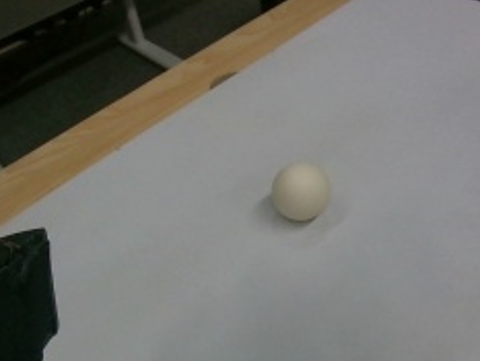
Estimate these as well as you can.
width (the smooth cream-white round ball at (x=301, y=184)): 0.039 meters
